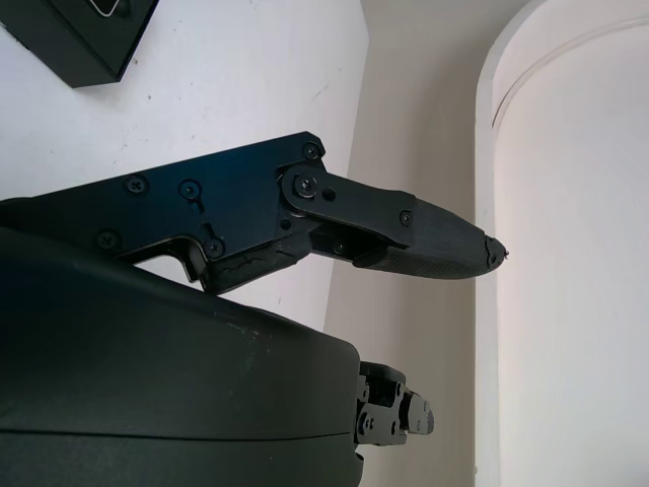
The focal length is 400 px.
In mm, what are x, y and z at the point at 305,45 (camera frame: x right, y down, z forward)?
(-39, -280, 557)

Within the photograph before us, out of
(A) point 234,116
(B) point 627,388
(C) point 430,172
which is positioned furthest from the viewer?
(C) point 430,172

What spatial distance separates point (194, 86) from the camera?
34.4 cm

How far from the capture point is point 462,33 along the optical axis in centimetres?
101.8

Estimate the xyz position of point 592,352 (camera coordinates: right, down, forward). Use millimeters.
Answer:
(451, 188, 685)

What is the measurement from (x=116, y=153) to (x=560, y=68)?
0.988m

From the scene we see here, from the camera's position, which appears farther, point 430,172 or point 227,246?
point 430,172

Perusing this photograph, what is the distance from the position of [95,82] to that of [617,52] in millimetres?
1039

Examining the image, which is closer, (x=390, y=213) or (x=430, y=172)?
(x=390, y=213)

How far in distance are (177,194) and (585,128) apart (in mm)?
975

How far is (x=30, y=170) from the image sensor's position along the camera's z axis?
22.0cm

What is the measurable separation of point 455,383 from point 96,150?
679mm

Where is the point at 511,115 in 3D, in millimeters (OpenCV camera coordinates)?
(417, -303, 926)

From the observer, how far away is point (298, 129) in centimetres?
54.6

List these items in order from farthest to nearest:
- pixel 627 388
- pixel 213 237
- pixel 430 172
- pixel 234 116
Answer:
pixel 430 172 → pixel 627 388 → pixel 234 116 → pixel 213 237

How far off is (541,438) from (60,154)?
77.6 cm

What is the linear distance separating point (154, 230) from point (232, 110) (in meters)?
0.358

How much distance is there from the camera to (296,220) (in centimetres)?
8.8

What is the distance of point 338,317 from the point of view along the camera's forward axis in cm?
81.8

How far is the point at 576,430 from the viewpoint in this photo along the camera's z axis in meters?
0.654

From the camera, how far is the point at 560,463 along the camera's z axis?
648 mm

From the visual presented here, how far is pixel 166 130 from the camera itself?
31.5cm

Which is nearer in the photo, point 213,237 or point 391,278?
point 213,237
